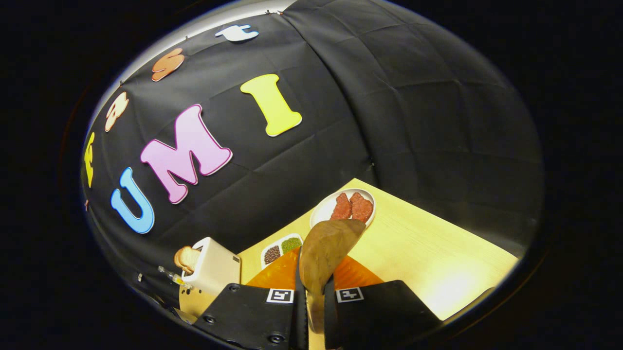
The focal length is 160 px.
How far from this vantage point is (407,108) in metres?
0.527

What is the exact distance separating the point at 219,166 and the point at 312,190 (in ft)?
1.353

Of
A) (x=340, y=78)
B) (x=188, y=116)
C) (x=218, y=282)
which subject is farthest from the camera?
(x=340, y=78)

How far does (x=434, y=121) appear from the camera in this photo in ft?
1.548

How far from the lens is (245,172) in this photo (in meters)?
0.569

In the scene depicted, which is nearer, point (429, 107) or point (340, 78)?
point (429, 107)

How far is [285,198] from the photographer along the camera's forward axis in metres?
0.653

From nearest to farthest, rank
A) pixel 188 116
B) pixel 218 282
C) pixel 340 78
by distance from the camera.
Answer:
pixel 218 282
pixel 188 116
pixel 340 78

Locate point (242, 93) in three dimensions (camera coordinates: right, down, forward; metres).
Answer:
(-0.286, -0.397, 0.494)

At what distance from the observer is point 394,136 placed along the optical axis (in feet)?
2.132

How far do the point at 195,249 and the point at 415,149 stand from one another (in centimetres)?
99.5

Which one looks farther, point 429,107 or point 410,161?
point 410,161

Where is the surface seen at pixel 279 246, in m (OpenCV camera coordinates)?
(-0.105, 0.243, 0.451)

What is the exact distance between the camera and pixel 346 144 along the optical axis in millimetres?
717

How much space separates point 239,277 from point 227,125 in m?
0.632

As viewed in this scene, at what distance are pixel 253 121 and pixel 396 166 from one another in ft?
2.366

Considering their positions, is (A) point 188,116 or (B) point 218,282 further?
(A) point 188,116

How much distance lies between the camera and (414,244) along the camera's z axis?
0.864 ft

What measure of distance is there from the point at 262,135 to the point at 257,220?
15.89 inches

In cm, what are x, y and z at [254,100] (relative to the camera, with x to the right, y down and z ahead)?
(-23.5, -36.1, 52.2)

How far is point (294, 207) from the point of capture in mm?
678

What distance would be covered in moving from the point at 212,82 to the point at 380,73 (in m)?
0.740

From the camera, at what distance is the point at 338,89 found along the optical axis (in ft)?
2.124
